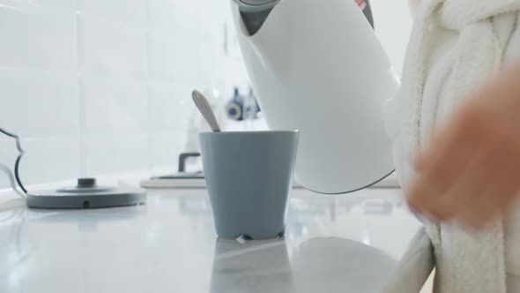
Distance from camera to the gray mug at 249,180: does it exceed 1000 millimetres? Write 1 for yes and 0 for no.
0
What is the true 3D distance from the gray mug at 249,180 to the spoon in mug at 205,110? No need to be exact. Don't use digits.
ninety-six millimetres
The point at 3,92 from the point at 468,11, distance? No need to be exact. Don't use digits.
six hundred eighty-four millimetres
